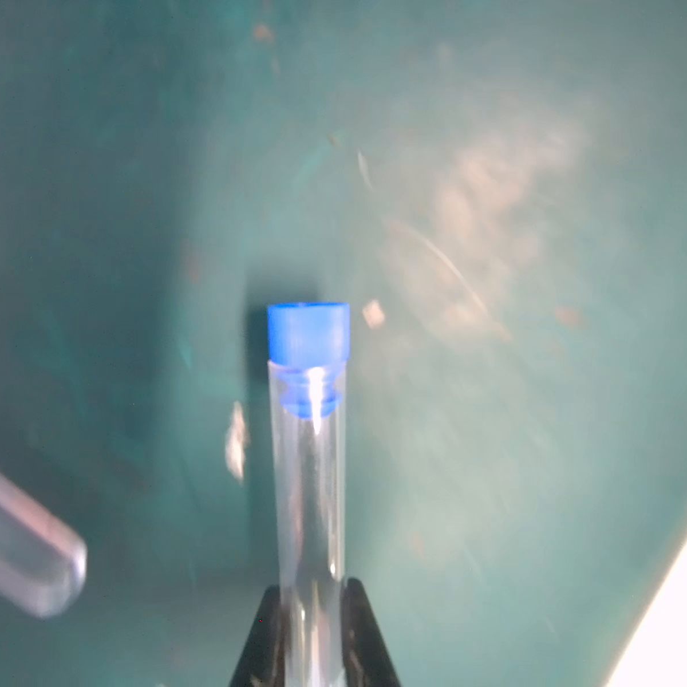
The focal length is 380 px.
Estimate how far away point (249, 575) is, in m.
0.10
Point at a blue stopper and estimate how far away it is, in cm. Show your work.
Position in the image: (307, 327)
Edges: (268, 336), (349, 336)
Span in pixels = 349 - 268 = 81 px
Physical span ~ 1.8 cm
Depth = focal length * physical span / span in pixels = 380 * 1.8 / 81 = 8.4 cm
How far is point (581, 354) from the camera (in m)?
0.09
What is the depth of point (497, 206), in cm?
8.3
